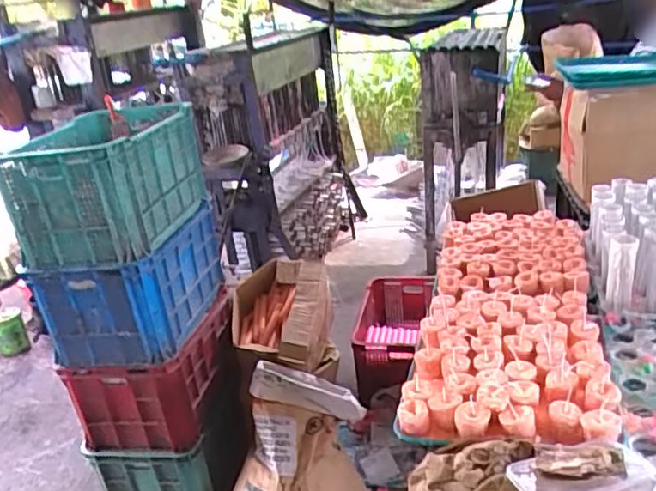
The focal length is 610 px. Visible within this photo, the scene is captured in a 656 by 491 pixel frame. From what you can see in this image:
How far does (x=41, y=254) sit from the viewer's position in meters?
1.36

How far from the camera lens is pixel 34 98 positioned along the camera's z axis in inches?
97.54

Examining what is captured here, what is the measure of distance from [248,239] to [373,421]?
96.4cm

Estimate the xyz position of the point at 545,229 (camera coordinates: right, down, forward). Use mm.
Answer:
(520, -38, 1446)

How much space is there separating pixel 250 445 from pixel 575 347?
36.25 inches

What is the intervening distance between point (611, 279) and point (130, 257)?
99.7cm

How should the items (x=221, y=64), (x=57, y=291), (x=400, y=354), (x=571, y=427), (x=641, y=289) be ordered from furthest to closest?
(x=221, y=64) > (x=400, y=354) > (x=57, y=291) > (x=641, y=289) > (x=571, y=427)

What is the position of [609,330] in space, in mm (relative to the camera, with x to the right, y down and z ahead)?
(525, 159, 1129)

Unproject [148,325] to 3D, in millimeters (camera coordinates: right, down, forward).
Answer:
(-410, 184, 1385)

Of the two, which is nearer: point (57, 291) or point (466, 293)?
point (466, 293)

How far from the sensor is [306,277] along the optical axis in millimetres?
1850

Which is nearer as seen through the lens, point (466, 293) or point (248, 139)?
point (466, 293)

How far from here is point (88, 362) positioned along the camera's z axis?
1.46m

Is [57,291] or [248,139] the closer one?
[57,291]

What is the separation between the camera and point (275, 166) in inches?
110.24

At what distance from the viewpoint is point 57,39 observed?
95.01 inches

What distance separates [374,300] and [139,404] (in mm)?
927

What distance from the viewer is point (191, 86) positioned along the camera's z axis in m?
2.31

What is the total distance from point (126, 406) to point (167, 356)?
191 millimetres

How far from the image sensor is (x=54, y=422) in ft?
6.80

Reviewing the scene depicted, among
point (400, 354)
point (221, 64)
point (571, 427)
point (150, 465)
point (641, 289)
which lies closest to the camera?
point (571, 427)

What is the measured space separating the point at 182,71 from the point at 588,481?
194.4 centimetres

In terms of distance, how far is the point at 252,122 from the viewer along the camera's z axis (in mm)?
2226
